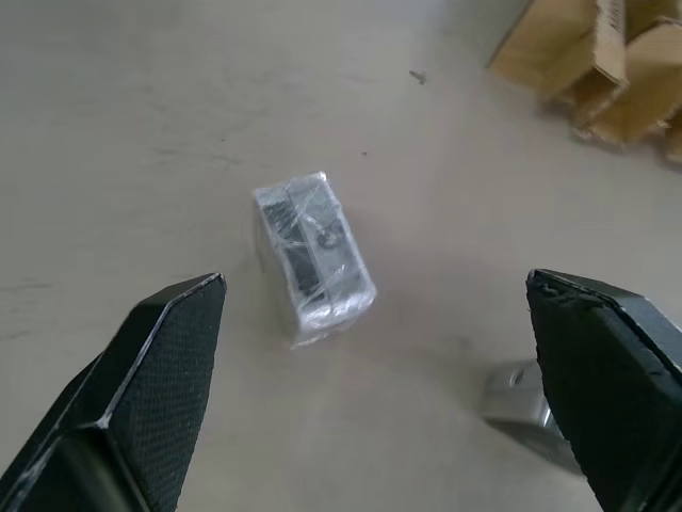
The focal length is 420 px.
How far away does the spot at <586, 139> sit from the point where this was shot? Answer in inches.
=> 7.8 inches.
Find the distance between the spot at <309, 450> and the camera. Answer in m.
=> 0.128 metres.
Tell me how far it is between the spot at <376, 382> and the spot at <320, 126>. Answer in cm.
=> 10.3 centimetres.
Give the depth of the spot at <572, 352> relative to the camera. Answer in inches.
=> 3.2 inches.
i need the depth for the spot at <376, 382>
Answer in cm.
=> 14.0 centimetres.
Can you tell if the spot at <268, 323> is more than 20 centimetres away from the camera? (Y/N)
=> N.
